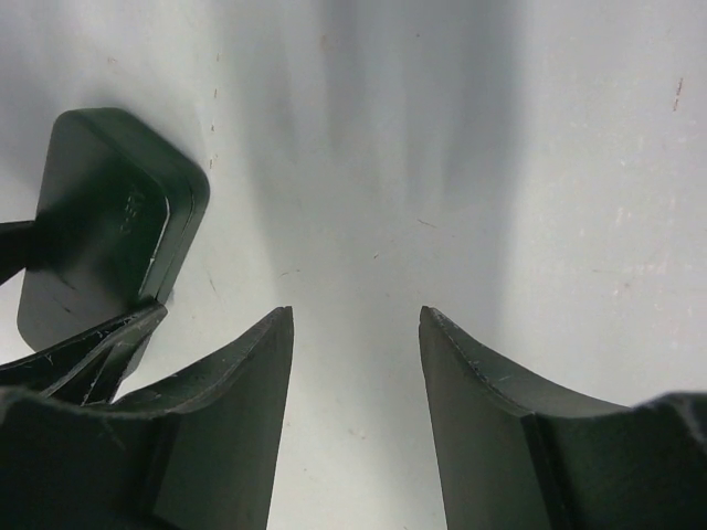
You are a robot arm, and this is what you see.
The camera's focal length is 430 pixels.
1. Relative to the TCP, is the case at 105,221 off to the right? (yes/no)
No.
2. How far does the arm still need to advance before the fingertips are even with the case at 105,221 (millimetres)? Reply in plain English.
62 millimetres or so.
